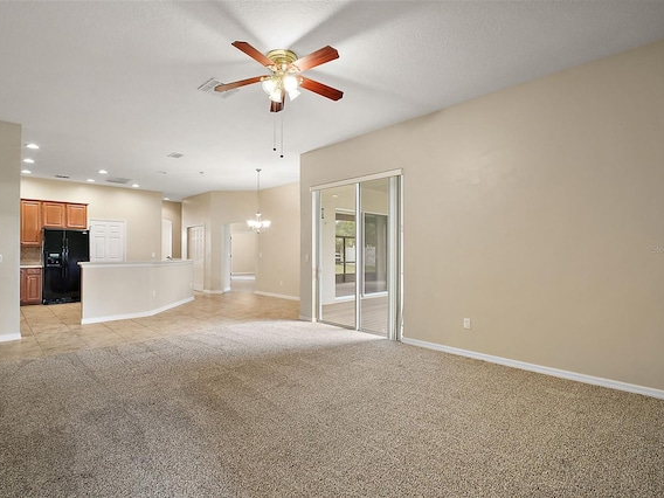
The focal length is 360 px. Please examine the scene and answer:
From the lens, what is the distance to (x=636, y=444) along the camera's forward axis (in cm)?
241

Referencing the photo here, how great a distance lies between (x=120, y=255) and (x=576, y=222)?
1040 centimetres

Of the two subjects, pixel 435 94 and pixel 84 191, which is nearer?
pixel 435 94

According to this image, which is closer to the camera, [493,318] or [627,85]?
[627,85]

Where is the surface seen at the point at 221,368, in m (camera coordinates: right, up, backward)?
(-1.18, -1.27, -3.78)

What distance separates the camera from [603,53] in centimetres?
331

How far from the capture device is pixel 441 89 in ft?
13.1

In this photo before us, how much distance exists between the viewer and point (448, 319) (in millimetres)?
4533

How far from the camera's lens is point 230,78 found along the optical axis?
373 cm

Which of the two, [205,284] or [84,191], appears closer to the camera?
[84,191]

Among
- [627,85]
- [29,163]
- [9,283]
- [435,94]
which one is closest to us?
[627,85]

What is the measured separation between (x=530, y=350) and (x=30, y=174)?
10.4 meters

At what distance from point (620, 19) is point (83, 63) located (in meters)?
4.57

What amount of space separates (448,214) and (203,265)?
8475 millimetres

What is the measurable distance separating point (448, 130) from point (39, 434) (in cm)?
488

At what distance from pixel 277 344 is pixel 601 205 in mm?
3896

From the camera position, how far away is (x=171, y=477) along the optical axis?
1949 millimetres

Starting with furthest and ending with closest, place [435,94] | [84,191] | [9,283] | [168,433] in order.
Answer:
[84,191] > [9,283] > [435,94] > [168,433]

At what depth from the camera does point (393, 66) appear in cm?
347

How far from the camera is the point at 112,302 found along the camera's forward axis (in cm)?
631

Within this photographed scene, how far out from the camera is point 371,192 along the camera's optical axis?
5.60m

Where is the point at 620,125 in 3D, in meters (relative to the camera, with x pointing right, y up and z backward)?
(2.58, 1.11, -3.33)

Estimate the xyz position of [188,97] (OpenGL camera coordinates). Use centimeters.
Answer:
(-166, 175, -411)
